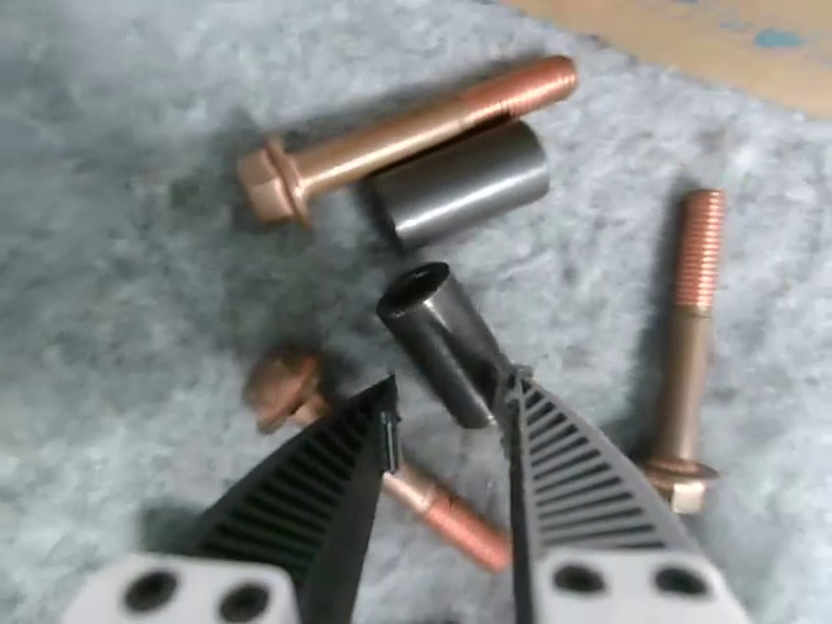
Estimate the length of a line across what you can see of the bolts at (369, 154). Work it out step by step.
Real size ≈ 7.0 cm
Edges: (246, 192), (569, 93)
Apparent size = √((569 − 246)² + (192 − 93)²) = 338 px
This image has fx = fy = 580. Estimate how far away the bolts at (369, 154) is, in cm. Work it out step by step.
Distance from the camera = focal length × real size ÷ apparent size = 580 × 7.0 ÷ 338 = 12.0 cm
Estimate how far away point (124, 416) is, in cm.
12.2
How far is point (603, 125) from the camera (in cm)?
13.2
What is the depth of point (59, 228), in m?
0.116
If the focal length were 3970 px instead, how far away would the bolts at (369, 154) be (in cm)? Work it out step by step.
Distance from the camera = focal length × real size ÷ apparent size = 3970 × 7.0 ÷ 338 = 82.2 cm
